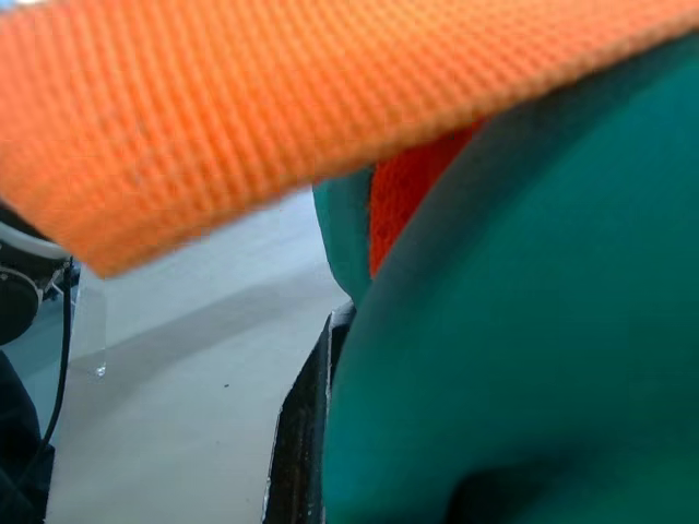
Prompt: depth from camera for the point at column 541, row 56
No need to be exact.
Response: 4 centimetres

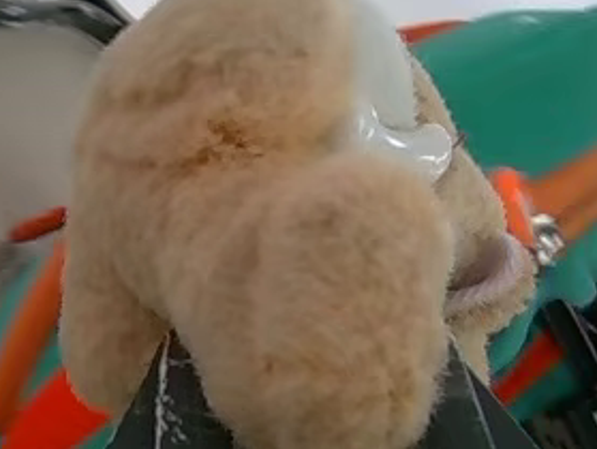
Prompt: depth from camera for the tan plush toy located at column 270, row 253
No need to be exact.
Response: 7 centimetres

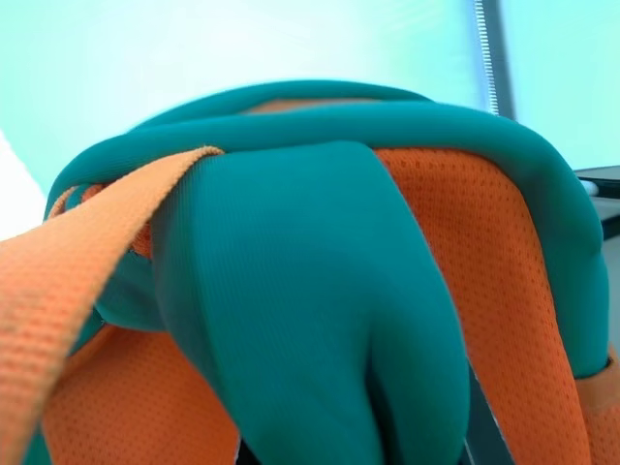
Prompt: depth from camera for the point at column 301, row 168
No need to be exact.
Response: 7 centimetres

